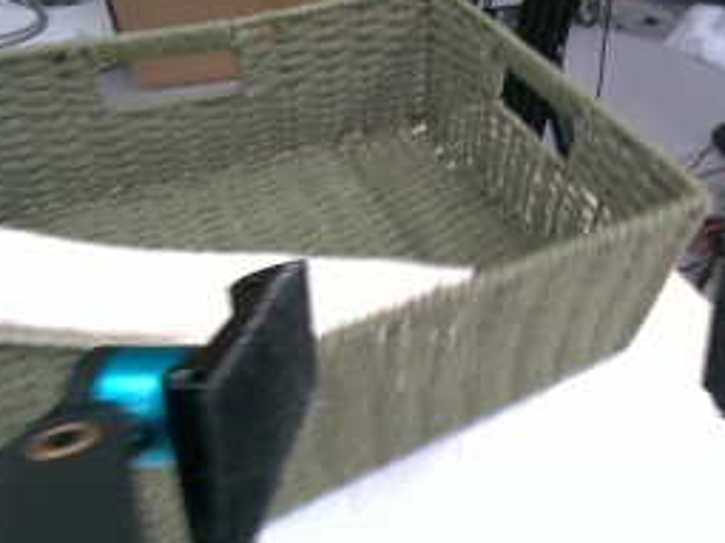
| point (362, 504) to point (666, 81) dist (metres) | 2.013 |
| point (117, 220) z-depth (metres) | 0.422 |
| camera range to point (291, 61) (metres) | 0.417 |
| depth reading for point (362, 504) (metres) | 0.294 |
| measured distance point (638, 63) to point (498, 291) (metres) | 2.052 |
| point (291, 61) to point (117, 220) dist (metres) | 0.153 |
